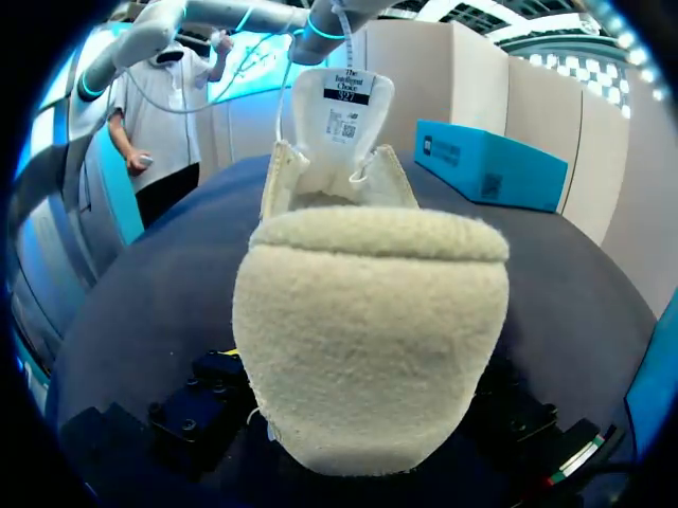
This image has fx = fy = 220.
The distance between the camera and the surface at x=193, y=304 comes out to six inches.
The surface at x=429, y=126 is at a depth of twenty inches.
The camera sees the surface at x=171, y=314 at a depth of six inches.
